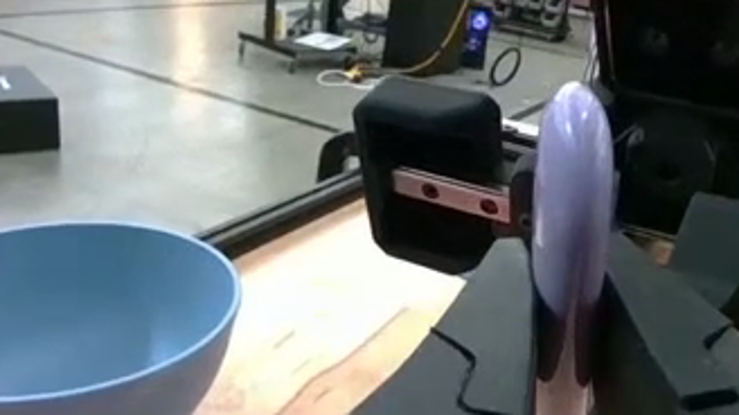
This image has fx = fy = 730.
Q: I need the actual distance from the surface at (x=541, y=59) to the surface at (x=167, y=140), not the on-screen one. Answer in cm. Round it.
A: 326 cm
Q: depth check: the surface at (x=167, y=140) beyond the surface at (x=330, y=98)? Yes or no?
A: no
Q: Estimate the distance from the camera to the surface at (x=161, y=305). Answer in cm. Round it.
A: 41 cm
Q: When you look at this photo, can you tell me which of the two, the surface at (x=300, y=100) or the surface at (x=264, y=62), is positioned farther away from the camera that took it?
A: the surface at (x=264, y=62)
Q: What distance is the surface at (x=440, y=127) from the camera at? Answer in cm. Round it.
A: 20 cm
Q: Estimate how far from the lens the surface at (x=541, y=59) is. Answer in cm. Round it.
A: 560 cm
